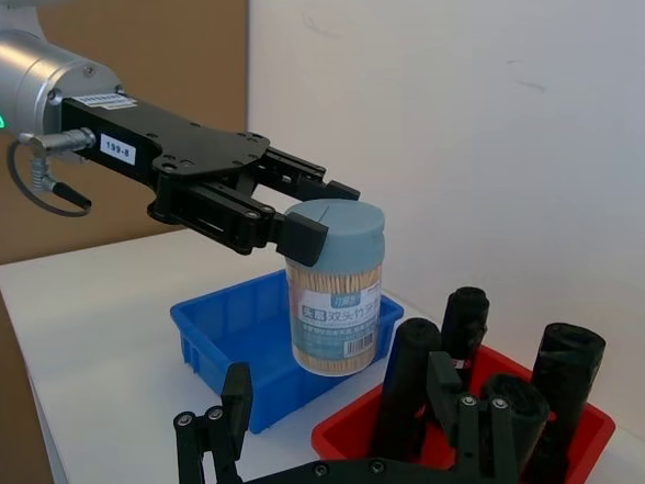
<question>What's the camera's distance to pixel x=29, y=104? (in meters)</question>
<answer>0.21 m</answer>
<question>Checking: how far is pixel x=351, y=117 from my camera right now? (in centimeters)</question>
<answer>70 cm</answer>
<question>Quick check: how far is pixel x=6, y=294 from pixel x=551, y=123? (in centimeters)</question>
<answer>77 cm</answer>
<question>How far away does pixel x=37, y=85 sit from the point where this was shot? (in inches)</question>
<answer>8 in</answer>
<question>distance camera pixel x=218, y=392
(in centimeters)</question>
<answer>48 cm</answer>
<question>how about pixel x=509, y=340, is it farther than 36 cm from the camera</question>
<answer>yes</answer>
